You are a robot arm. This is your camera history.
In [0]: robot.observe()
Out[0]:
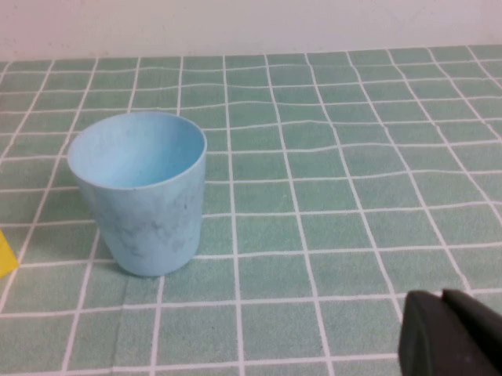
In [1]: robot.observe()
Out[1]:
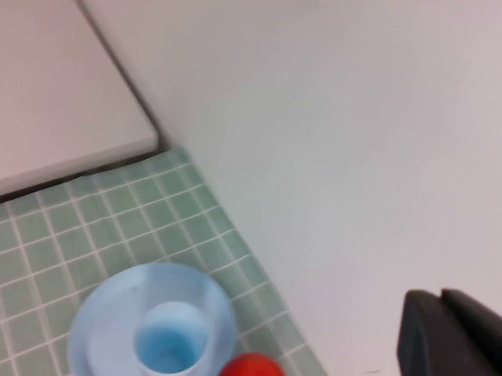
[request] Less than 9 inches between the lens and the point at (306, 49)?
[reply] no
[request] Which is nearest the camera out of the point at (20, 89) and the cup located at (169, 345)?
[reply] the cup located at (169, 345)
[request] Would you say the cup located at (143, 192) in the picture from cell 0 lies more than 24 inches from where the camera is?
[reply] no
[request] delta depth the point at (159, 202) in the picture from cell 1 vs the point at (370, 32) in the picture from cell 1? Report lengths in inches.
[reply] 15.2 inches
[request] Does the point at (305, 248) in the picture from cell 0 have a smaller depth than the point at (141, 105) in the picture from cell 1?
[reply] yes
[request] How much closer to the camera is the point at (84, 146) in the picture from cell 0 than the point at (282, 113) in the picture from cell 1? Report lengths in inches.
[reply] 7.2 inches
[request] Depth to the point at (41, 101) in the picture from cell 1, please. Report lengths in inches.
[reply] 32.3 inches
